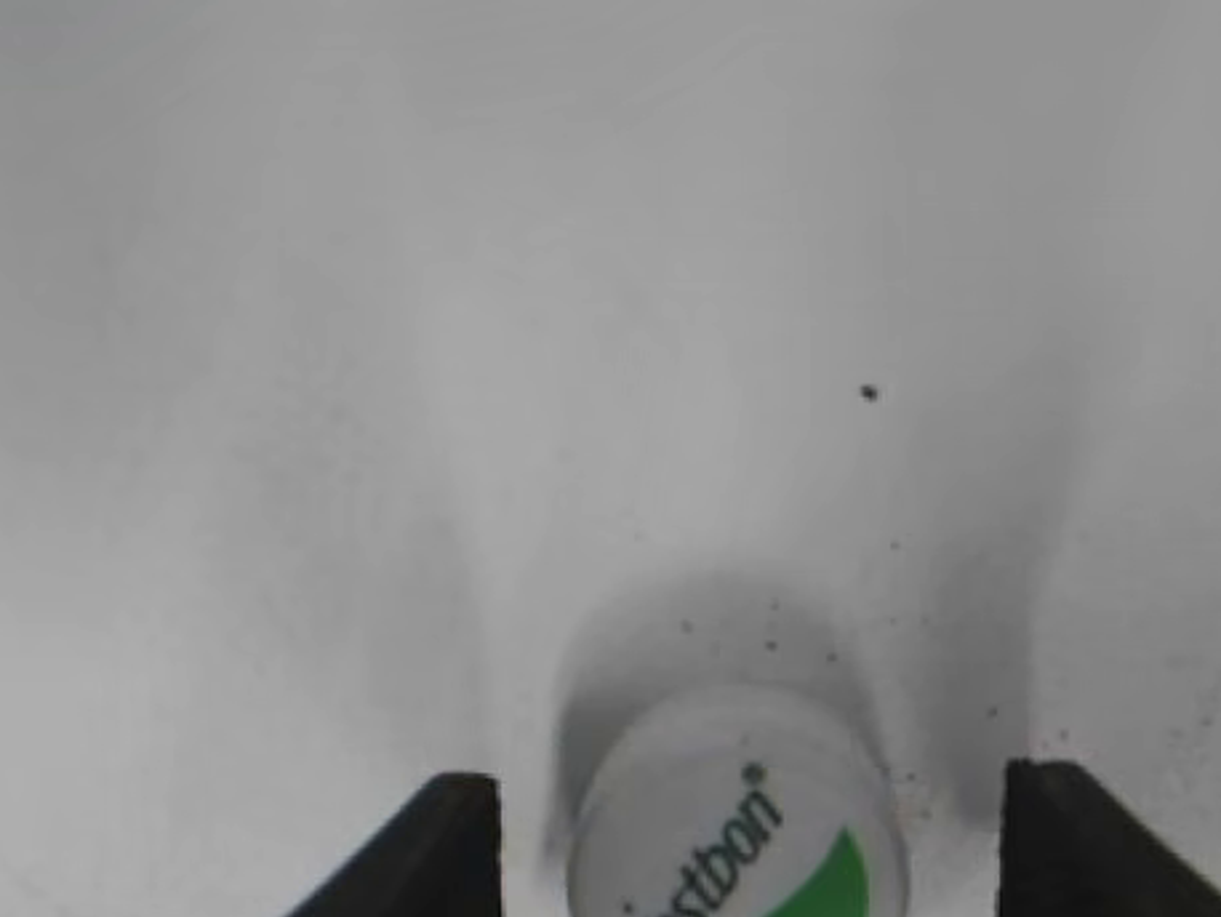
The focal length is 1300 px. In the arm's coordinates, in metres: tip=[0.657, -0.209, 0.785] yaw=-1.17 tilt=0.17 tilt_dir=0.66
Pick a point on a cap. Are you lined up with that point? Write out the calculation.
Cap: at (742, 899)
Where the gripper would land: (756, 865)
Error right in the picture ≈ -0.001 m
Error up in the picture ≈ 0.002 m
Picture right, in the arm's axes = (cos(yaw), sin(yaw)) = (cos(-1.17), sin(-1.17)) = (0.390, -0.921)
Picture up, in the arm's axes = (-sin(yaw), cos(yaw)) = (0.921, 0.390)
Move = error right · picture right + error up · picture up = -0.001 · (0.390, -0.921) + 0.002 · (0.921, 0.390) = (0.001, 0.002) m
Goal = tip + move = (0.657, -0.209) + (0.001, 0.002) = (0.658, -0.207) m
Distance to move = √(0.001² + 0.002²) = 0.002 m
Lined up (within 0.02 m)? 0.002 < 0.02, so yes
